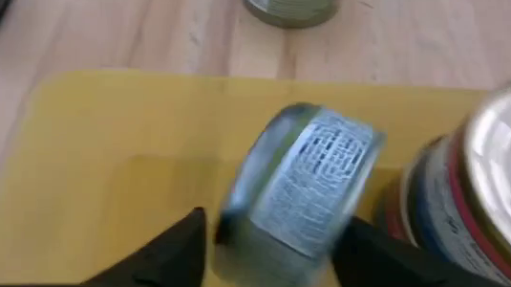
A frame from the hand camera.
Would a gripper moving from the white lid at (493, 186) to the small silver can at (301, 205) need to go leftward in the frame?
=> Yes
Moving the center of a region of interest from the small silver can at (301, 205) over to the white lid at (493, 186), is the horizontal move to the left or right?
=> Right
